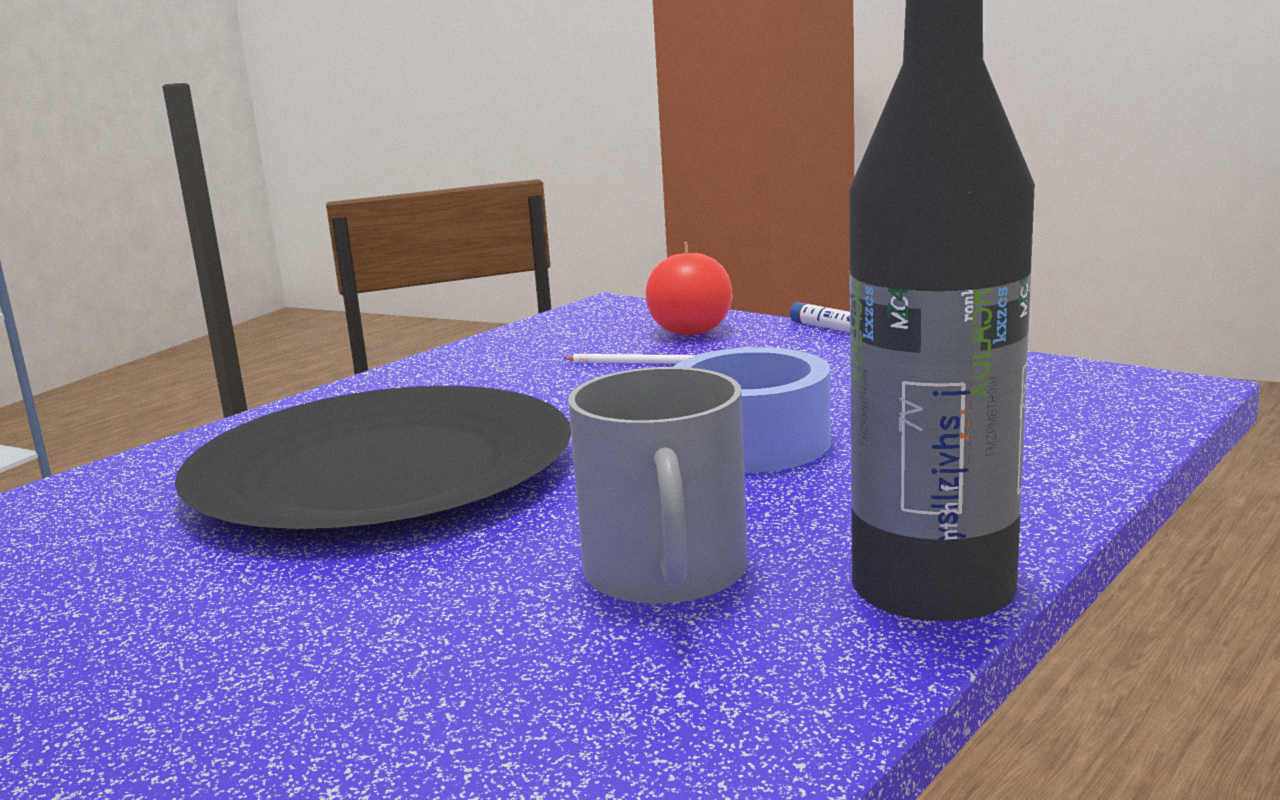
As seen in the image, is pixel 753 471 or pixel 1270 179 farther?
pixel 1270 179

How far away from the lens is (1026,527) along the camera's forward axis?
0.609 metres

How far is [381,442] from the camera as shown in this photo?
780mm

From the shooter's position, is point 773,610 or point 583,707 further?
point 773,610

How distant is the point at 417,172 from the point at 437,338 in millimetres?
670

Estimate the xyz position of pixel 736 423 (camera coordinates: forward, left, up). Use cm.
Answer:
(55.4, -4.5, -1.1)

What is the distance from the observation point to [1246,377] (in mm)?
3503

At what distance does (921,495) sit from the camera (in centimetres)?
50.9

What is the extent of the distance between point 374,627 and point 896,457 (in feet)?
0.824

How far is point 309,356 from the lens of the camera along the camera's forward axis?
439.3 centimetres

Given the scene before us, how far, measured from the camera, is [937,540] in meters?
0.514

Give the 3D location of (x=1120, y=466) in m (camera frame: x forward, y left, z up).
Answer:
(0.676, -0.273, -0.038)

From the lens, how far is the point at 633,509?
54.4 cm

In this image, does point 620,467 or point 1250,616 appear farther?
point 1250,616

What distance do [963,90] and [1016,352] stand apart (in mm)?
110

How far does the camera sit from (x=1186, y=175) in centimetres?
340.6

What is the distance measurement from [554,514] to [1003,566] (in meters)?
0.249

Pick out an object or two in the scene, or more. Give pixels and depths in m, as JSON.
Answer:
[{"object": "pen", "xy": [627, 358], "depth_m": 0.923}, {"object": "plate", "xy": [373, 457], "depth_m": 0.754}]
